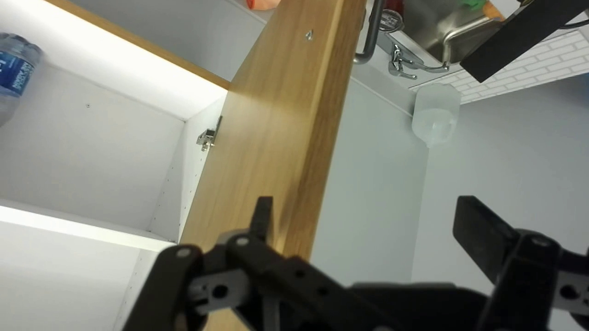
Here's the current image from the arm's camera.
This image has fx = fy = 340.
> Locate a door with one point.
(x=272, y=124)
